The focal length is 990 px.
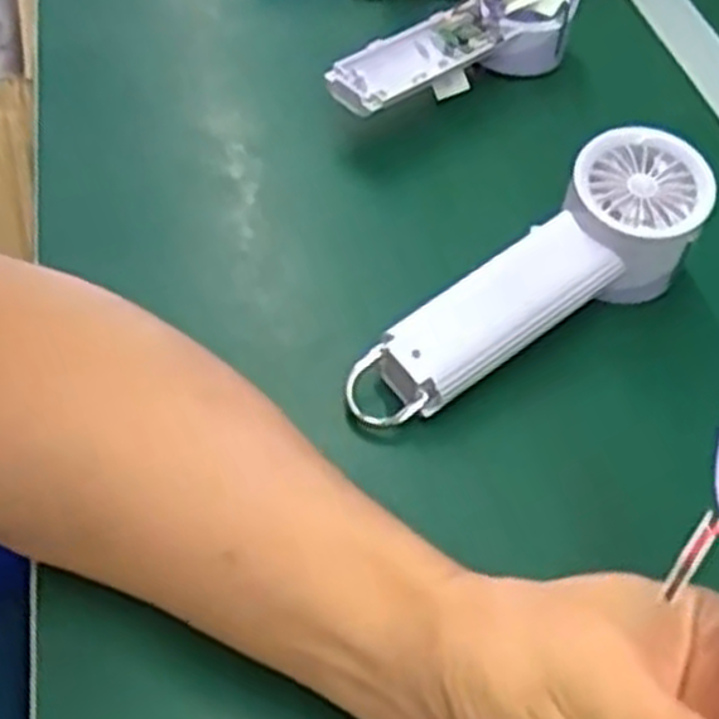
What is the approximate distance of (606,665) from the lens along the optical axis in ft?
0.849

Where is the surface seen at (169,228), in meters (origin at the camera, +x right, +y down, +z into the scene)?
(-0.102, -0.071, 0.526)

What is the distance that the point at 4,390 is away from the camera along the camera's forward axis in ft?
1.155

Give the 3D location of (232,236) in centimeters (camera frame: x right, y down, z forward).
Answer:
(-6.7, -6.5, 51.3)

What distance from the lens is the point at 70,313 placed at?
37.1 cm

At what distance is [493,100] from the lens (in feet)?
1.970

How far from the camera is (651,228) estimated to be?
0.443 metres

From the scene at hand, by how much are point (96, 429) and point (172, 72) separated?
329mm

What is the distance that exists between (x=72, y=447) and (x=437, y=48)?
13.56 inches

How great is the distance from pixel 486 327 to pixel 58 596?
8.00 inches

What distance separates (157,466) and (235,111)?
30.9cm

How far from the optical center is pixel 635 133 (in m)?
0.462

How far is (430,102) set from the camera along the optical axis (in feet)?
1.935

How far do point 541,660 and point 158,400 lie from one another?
157 millimetres

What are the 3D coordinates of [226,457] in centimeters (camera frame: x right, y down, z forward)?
(-4.5, 3.2, 33.8)

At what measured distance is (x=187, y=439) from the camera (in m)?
0.341

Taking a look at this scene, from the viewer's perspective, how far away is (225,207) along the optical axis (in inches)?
20.87
